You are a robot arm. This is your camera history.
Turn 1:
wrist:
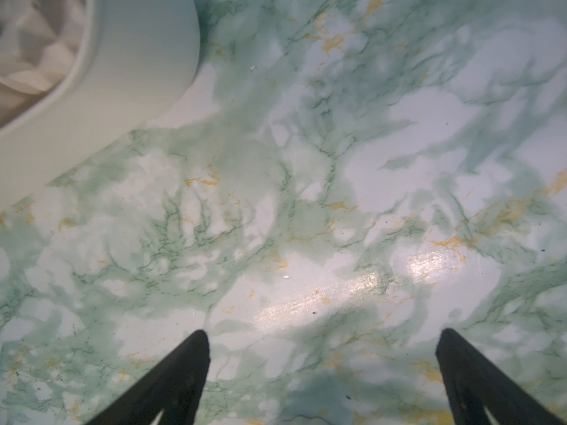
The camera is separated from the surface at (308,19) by 0.141 meters.
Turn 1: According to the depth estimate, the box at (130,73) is 0.117 meters from the camera.
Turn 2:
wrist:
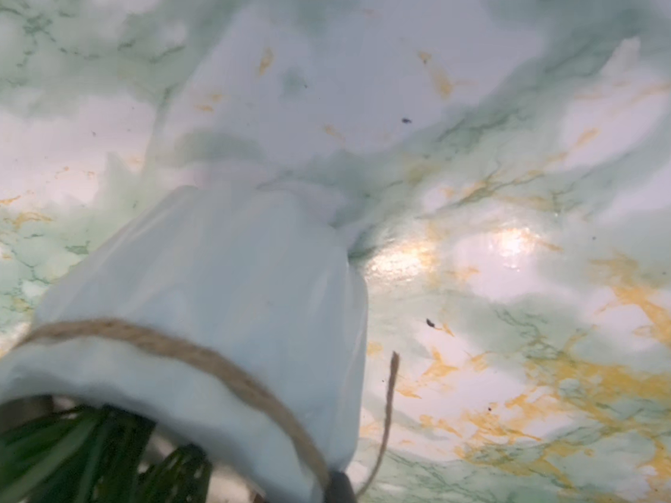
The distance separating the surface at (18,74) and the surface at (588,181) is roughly 0.221 meters.
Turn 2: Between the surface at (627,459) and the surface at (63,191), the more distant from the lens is the surface at (627,459).
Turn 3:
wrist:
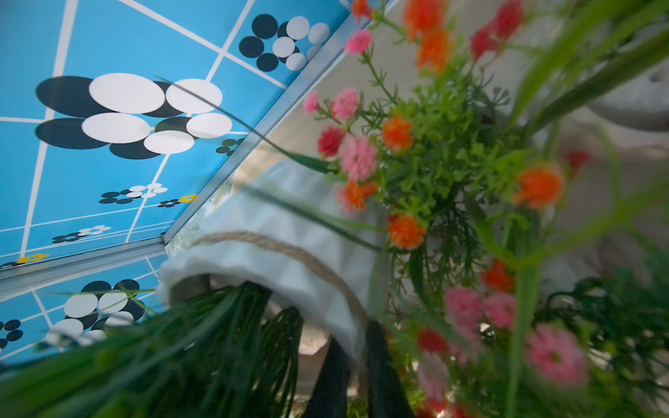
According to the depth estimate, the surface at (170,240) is 0.577 meters from the camera.
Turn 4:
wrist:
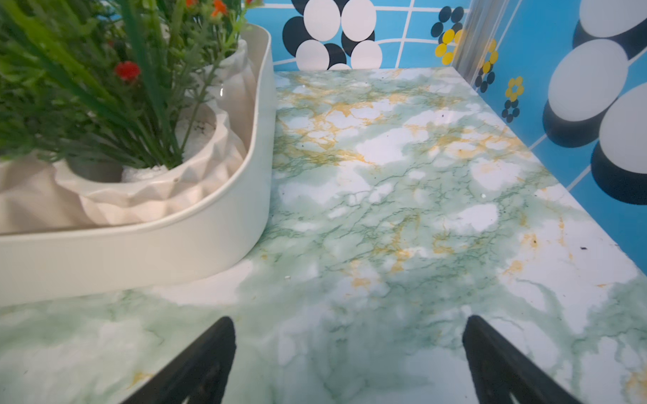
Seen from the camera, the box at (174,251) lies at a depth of 0.133 meters.
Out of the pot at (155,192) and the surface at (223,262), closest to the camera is the pot at (155,192).
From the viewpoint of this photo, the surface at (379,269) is 0.179 meters away.
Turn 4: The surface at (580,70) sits 0.246 meters from the camera.
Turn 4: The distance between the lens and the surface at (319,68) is 0.398 meters.
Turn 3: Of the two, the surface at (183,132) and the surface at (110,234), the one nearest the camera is the surface at (183,132).
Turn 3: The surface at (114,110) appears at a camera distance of 0.238 meters.
